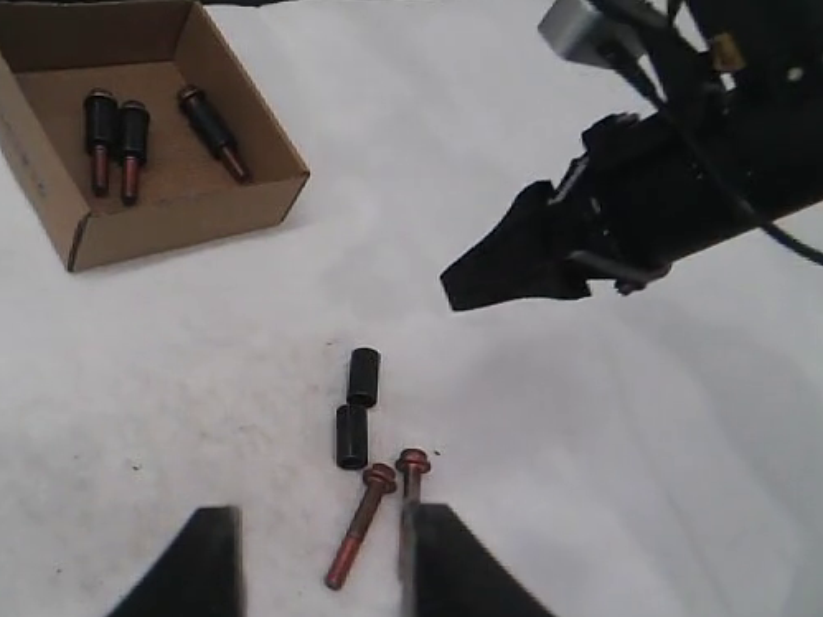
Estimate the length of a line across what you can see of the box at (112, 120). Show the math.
Physical size ≈ 15.8 cm
Edge pixels: (12, 171), (236, 59)
Size in the image = √((236 − 12)² + (171 − 59)²) = 250 px
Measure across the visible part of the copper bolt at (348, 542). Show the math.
Physical size ≈ 7.5 cm
Edge pixels: (327, 587), (387, 466)
Size in the image = √((387 − 327)² + (587 − 466)²) = 135 px
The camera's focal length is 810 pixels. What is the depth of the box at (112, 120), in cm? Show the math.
Depth = focal length × physical size ÷ size in the image = 810 × 15.8 ÷ 250 = 51.2 cm
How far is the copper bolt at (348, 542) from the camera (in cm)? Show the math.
Depth = focal length × physical size ÷ size in the image = 810 × 7.5 ÷ 135 = 45.0 cm
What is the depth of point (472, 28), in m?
0.760
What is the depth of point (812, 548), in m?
0.569
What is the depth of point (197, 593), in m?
0.090
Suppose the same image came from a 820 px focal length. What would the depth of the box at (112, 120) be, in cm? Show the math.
Depth = focal length × physical size ÷ size in the image = 820 × 15.8 ÷ 250 = 51.8 cm
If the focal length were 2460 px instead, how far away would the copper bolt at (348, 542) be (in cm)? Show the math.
Depth = focal length × physical size ÷ size in the image = 2460 × 7.5 ÷ 135 = 136.7 cm
